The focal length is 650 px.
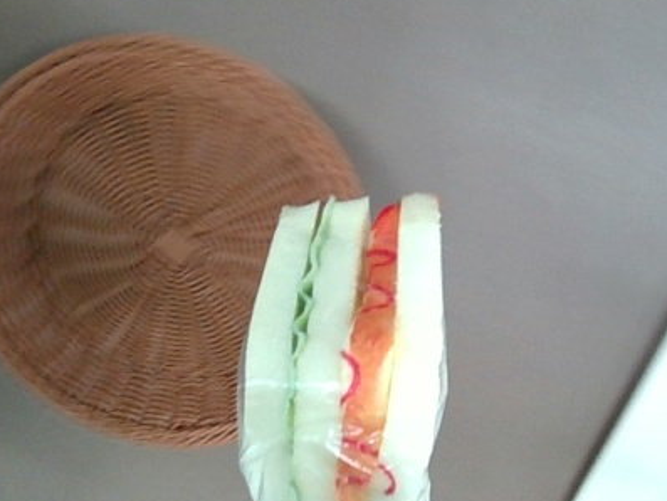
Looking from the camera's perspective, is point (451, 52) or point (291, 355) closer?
point (291, 355)

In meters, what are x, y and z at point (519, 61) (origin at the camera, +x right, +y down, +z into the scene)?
(0.137, -0.139, 0.470)

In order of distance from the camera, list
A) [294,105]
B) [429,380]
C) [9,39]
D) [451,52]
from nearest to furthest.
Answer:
[429,380]
[294,105]
[451,52]
[9,39]

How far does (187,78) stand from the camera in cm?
47.0

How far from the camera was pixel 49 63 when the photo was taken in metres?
0.456

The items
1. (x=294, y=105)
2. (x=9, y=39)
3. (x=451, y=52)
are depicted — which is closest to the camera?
(x=294, y=105)

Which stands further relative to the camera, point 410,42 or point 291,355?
point 410,42

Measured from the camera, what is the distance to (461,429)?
0.537 meters

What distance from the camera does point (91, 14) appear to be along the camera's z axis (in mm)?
498

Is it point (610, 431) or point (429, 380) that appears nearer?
point (429, 380)

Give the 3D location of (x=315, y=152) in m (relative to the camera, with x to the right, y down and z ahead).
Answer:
(-0.011, -0.066, 0.449)

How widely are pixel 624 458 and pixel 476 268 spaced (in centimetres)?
21.4

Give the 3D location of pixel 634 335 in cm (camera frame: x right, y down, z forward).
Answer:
(24.5, 6.9, 50.2)

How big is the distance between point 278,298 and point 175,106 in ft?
1.246

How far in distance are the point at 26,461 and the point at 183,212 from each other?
0.269m

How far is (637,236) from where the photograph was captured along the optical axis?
0.485m

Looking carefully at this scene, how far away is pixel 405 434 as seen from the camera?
0.124m

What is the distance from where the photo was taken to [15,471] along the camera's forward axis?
0.589m

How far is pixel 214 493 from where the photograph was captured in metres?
0.574

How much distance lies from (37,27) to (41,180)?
0.109 meters

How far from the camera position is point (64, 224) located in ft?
1.702

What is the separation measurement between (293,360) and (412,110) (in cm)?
38.1

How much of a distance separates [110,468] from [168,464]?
51 millimetres
